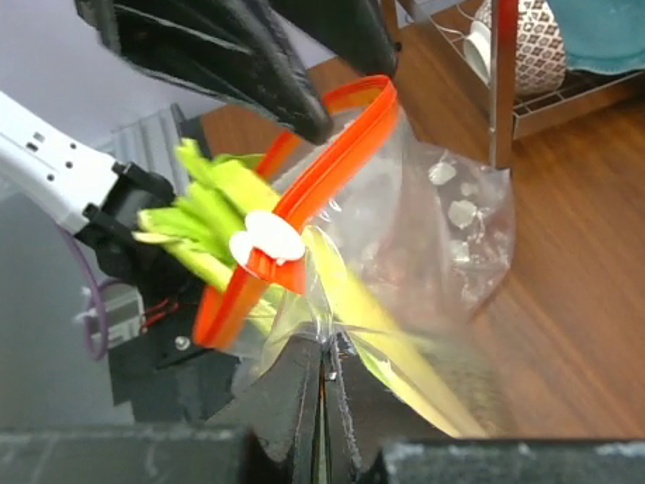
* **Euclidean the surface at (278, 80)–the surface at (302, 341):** 3.6 inches
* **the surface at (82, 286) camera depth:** 24.5 inches
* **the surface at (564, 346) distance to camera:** 17.9 inches
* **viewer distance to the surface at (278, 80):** 7.0 inches
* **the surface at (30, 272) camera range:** 25.9 inches
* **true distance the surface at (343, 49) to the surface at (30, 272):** 22.8 inches
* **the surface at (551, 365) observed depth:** 17.7 inches
